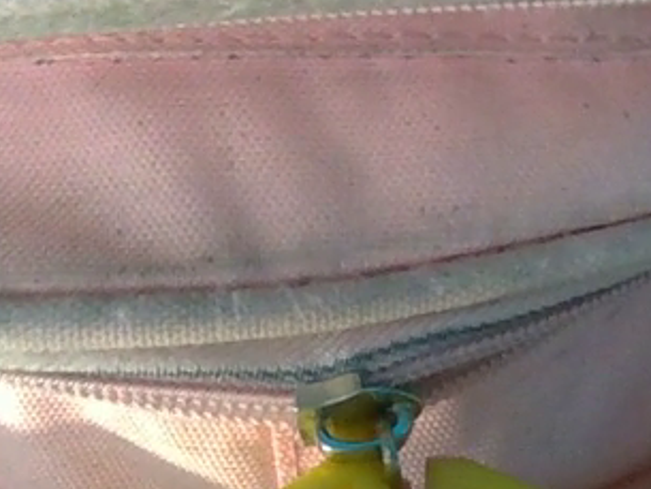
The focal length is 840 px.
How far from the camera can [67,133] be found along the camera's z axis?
10.0 centimetres

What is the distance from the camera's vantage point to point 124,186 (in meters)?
0.10

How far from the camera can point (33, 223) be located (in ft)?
0.33

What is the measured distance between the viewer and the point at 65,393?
11.0cm

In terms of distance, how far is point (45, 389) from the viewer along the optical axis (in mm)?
110

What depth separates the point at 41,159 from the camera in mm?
100

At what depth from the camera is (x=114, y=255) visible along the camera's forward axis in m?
0.10
